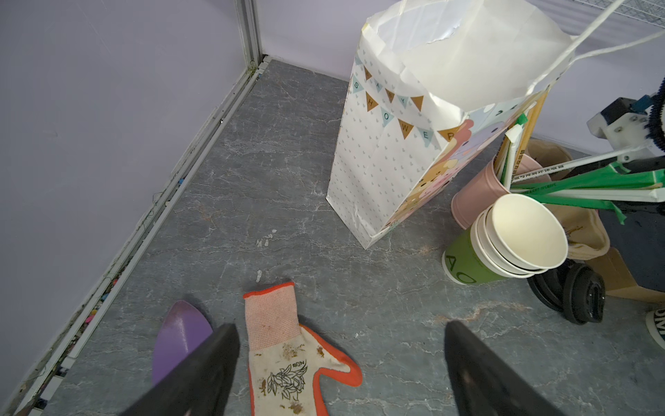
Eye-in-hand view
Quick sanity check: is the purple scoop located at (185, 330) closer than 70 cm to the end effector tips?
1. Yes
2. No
1. Yes
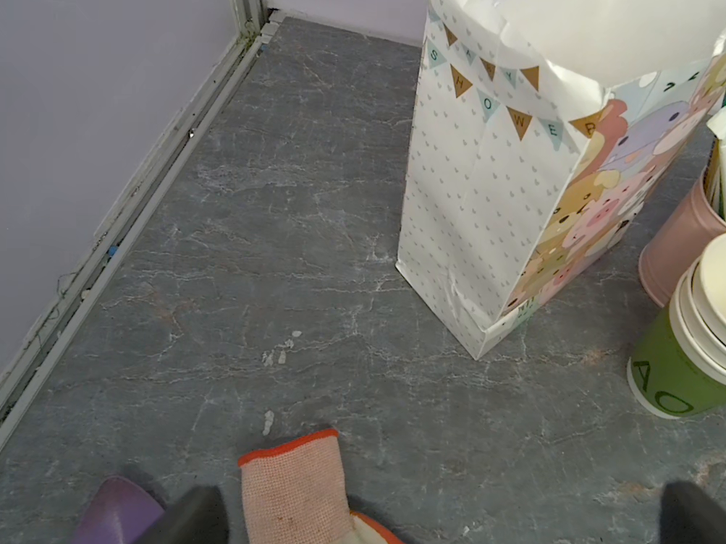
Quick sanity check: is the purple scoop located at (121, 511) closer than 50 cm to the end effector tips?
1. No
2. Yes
2. Yes
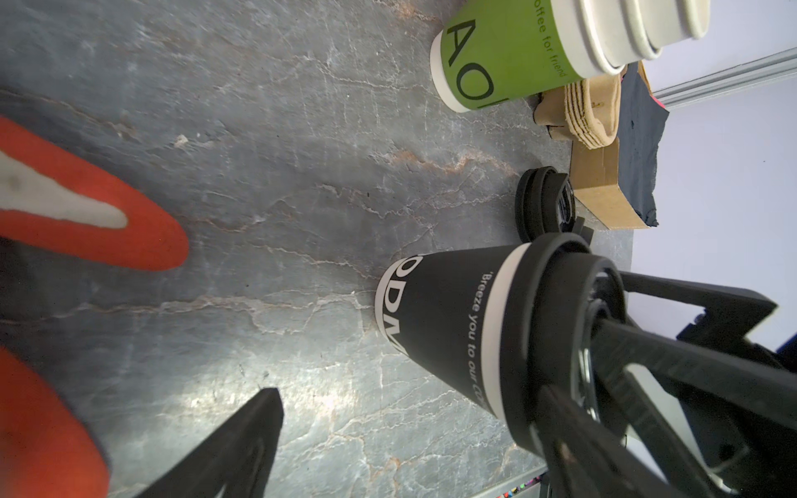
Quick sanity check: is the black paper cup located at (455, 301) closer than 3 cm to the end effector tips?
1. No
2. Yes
1. No
